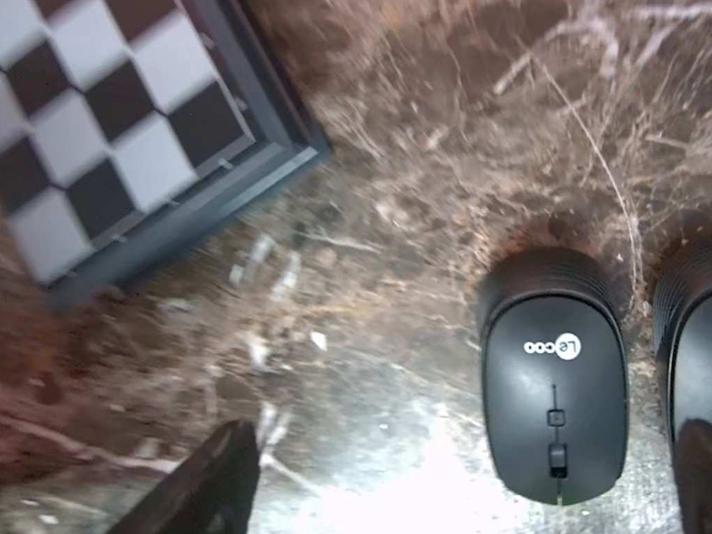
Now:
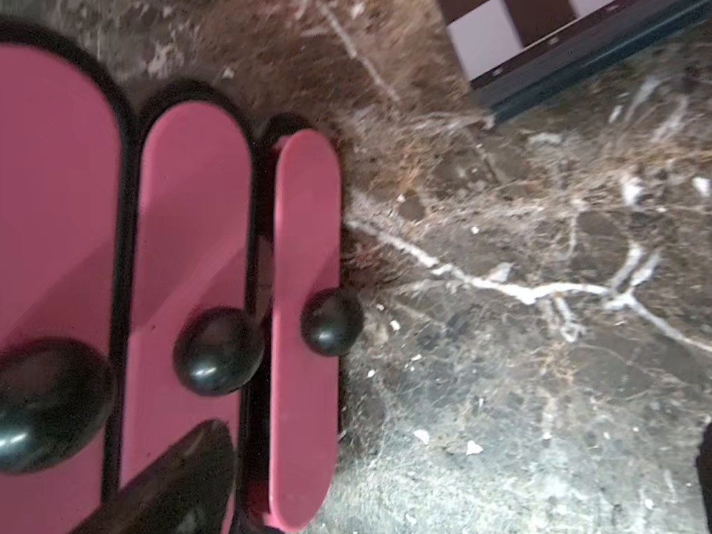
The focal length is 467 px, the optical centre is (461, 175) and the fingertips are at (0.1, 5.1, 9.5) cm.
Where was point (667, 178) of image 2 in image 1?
[289, 335]
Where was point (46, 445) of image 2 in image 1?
out of view
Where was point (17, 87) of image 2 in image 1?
out of view
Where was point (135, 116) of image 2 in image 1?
out of view
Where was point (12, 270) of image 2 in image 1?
out of view
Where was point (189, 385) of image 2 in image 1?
out of view
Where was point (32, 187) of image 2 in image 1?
out of view
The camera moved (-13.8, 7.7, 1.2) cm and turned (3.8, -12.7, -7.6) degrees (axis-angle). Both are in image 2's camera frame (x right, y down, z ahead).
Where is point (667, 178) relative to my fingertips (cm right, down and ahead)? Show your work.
In image 1: (289, 335)
Lens distortion: small
Without the rotation = (289, 335) rotated by (-3.8, 12.7, 7.6) degrees = (376, 343)
Parallax in x = 376 − 667 = -291 px
Pixels from centre = 376 − 461 = -85 px
Depth = (focal length × move right − pixels from centre × move ahead) ÷ parallax = (467 × (-13.8) − (-85) × 1.2) ÷ (-291) = (-6444.6 − (-102)) ÷ (-291) = -6342.6 ÷ (-291) = 21.8 cm
Right of the camera = (x − centre x) × depth ÷ focal length = (667 − 461) × 21.8 ÷ 467 = 9.6 cm
Down from the camera = (y − centre y) × depth ÷ focal length = (178 − 175) × 21.8 ÷ 467 = 0.1 cm
From the fingertips = (right, down, depth) − fingertips = (9.6, 0.1, 21.8) − (0.1, 5.1, 9.5) = (9.5, -5.0, 12.3) cm
Between the fingers? no
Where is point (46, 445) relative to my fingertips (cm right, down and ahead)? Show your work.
In image 1: out of view, so can't triangulate
Estimated depth ≈ 11.5 cm
Right of the camera ≈ -10.3 cm
Down from the camera ≈ 6.2 cm
From the fingertips = (right, down, depth) − fingertips = (-10.3, 6.2, 11.5) − (0.1, 5.1, 9.5) = (-10.4, 1.1, 2.0) cm
Between the fingers? no
